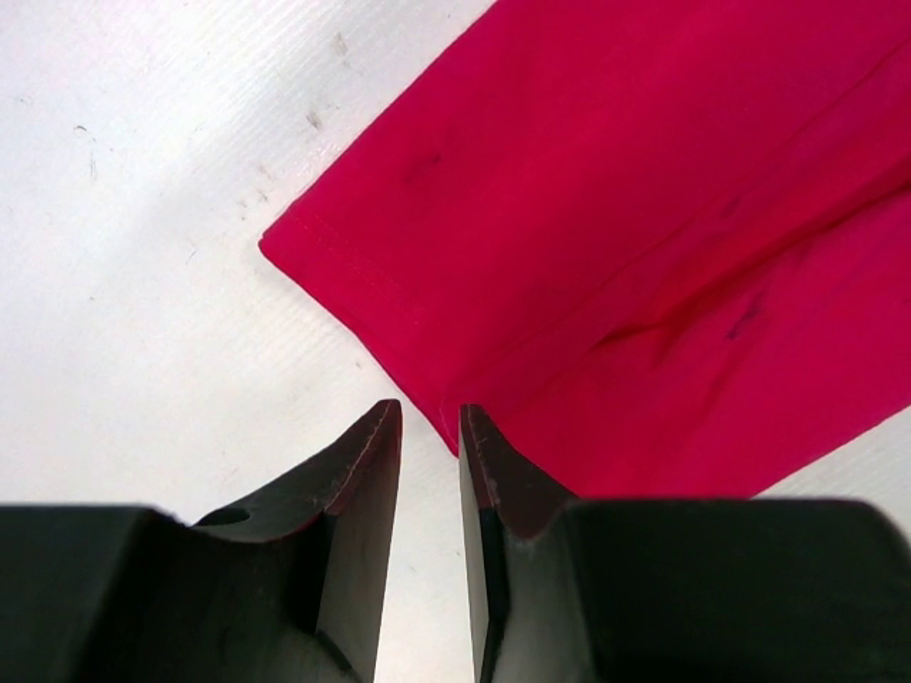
the red cloth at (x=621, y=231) left/right of gripper:
right
tool tip to the red cloth along axis (meters):
0.088
